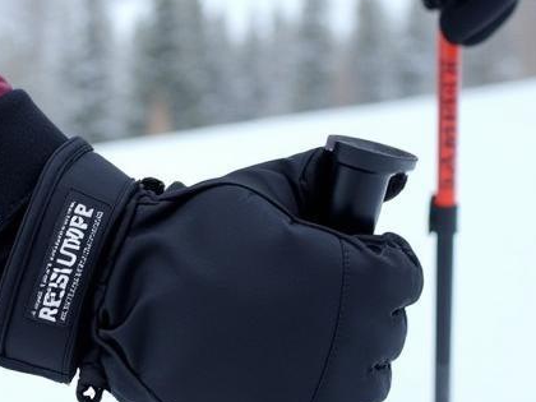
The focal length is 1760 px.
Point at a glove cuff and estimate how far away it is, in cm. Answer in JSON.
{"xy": [58, 264], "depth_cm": 79.7}
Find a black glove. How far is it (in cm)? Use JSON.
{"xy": [163, 281], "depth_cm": 78.4}
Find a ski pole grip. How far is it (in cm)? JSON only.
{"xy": [340, 215], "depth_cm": 80.8}
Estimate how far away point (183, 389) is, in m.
0.783
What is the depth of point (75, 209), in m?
0.798
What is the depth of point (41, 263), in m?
0.798
